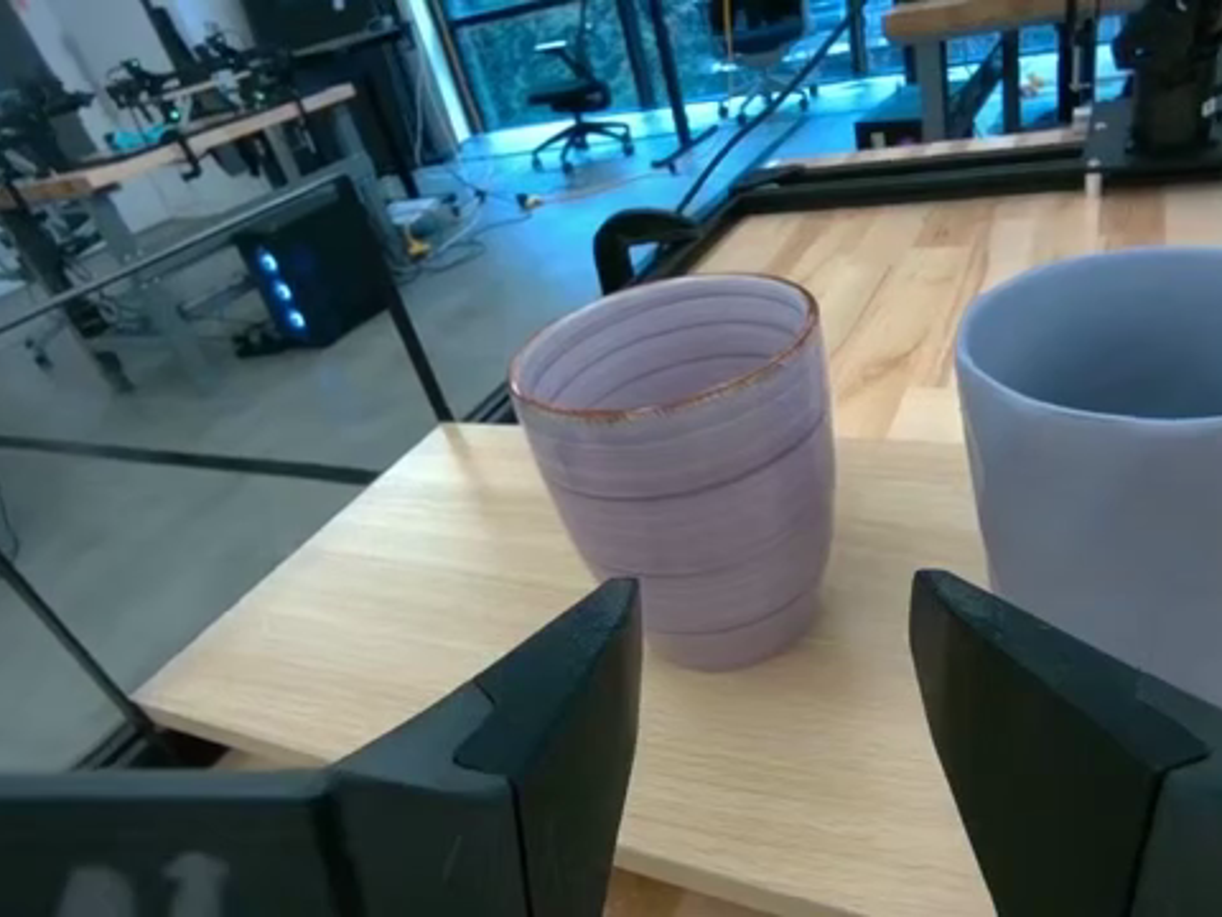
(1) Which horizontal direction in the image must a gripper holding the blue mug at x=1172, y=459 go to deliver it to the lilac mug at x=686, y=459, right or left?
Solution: Left
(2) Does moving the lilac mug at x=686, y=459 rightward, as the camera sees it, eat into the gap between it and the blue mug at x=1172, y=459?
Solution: Yes
